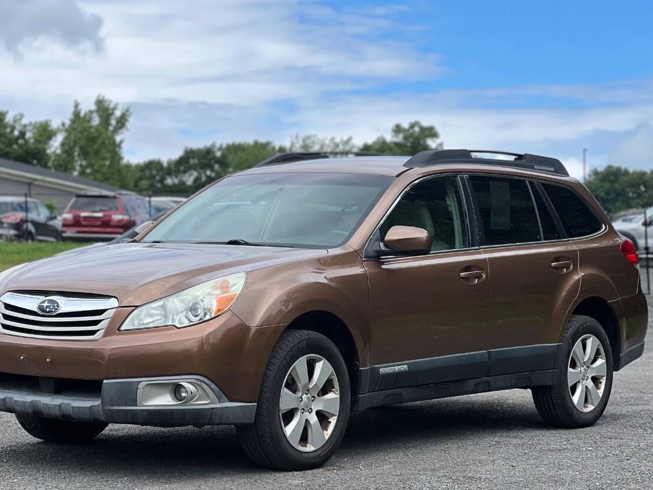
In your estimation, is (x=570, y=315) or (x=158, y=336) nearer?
(x=158, y=336)

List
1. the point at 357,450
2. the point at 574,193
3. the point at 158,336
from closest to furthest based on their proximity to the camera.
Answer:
the point at 158,336 → the point at 357,450 → the point at 574,193

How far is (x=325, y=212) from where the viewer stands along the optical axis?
708 centimetres

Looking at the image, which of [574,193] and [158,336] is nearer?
[158,336]

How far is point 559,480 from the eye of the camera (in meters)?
6.08

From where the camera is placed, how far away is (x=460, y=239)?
7.46m

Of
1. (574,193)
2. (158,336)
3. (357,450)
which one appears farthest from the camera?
(574,193)

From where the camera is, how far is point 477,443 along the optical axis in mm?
7333

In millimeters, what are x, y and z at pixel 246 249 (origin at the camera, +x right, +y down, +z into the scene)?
(-457, 24, 6646)

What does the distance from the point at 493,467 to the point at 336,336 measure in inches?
44.3

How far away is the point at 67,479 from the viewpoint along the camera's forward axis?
6037 millimetres

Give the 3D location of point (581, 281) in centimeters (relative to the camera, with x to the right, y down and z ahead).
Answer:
(178, 25, 822)

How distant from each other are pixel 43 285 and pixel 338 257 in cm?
163

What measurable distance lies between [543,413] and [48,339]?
3702 mm

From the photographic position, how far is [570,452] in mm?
7017

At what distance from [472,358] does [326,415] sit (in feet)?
4.28

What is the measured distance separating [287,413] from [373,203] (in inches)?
58.8

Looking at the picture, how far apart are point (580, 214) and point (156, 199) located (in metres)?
33.5

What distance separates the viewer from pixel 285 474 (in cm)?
615

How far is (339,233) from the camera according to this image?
6.87m

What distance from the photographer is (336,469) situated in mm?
6341

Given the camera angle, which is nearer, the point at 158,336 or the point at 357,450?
the point at 158,336

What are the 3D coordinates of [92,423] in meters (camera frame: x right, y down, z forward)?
(-1.43, 1.09, 7.11)
